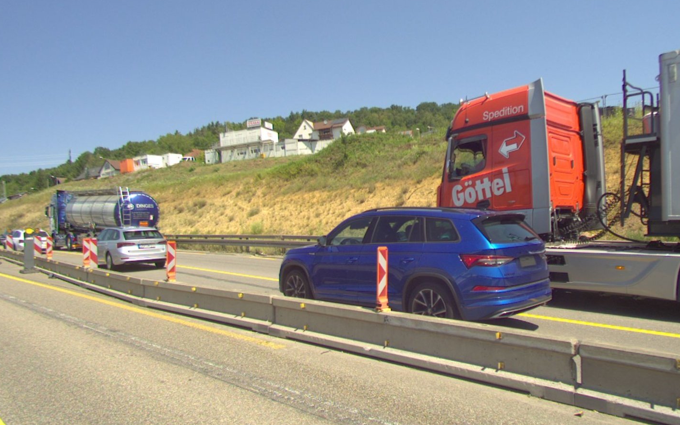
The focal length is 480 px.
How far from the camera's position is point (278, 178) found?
40.5m

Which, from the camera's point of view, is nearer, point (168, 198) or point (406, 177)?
point (406, 177)

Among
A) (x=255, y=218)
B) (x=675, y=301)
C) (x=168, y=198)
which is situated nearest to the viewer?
(x=675, y=301)

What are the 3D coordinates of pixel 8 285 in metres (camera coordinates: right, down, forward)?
(-8.92, 1.92, 13.72)

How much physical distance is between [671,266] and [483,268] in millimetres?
3199

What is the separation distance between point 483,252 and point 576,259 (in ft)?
3.87

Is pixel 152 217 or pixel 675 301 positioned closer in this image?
pixel 675 301

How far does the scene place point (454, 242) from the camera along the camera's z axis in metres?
5.70

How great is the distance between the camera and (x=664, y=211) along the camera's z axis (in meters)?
6.87

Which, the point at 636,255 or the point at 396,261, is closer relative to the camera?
the point at 396,261

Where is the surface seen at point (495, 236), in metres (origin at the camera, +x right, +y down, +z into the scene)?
(1.77, 0.27, 5.30)

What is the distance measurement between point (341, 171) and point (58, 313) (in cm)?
2558

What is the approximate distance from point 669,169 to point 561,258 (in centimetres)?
295

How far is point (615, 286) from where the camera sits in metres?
6.89

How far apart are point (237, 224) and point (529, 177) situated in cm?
2935

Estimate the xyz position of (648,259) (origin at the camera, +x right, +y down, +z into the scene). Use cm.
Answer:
(443, 66, 654)

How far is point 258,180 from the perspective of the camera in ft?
140

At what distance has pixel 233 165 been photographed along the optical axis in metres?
79.2

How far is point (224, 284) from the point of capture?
493 inches

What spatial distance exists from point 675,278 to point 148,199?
24899 millimetres

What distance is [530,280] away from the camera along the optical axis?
501cm

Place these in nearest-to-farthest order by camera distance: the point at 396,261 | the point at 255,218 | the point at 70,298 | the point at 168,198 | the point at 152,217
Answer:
1. the point at 396,261
2. the point at 70,298
3. the point at 152,217
4. the point at 255,218
5. the point at 168,198

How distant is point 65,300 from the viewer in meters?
10.4
